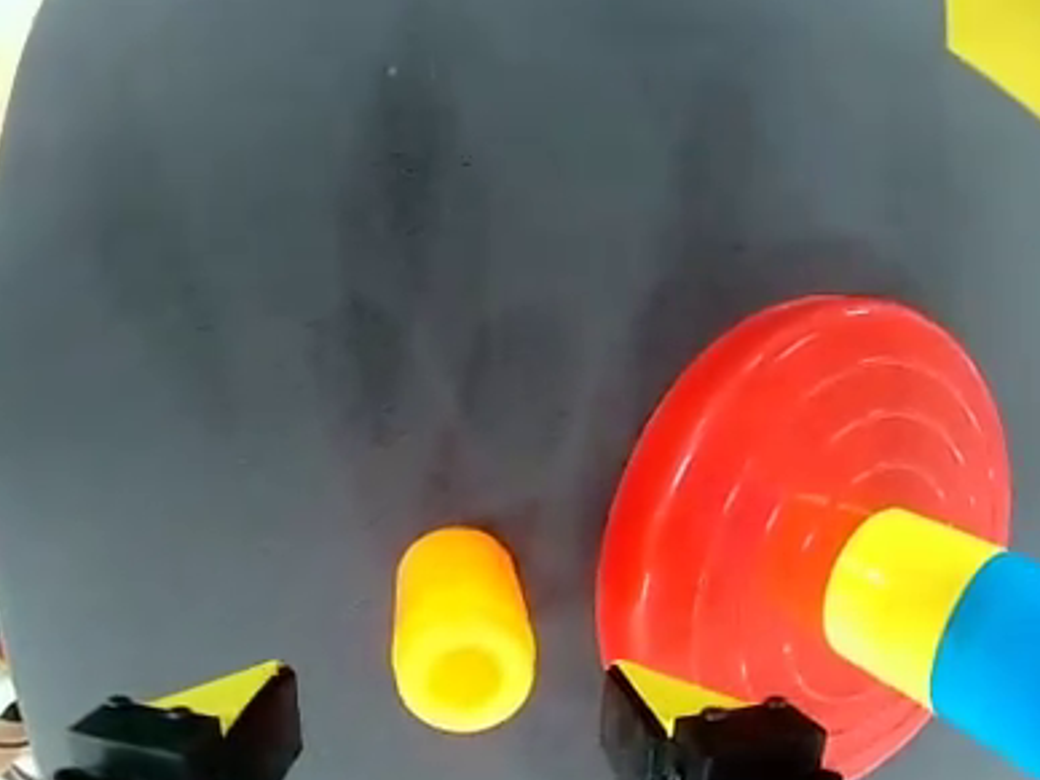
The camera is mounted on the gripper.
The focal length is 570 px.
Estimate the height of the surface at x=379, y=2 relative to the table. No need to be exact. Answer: roughly 0 mm
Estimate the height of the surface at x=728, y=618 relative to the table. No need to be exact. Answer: roughly 23 mm
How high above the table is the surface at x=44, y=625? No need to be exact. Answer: roughly 0 mm
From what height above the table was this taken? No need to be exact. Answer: roughly 145 mm
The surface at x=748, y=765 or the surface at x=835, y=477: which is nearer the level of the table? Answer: the surface at x=835, y=477
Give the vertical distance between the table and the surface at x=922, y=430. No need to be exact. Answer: roughly 20 mm
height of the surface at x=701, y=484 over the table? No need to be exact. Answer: roughly 21 mm
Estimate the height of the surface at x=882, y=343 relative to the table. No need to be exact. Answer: roughly 20 mm
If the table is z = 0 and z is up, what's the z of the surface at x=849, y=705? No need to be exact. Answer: roughly 22 mm
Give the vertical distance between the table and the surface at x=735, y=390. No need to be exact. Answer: roughly 20 mm
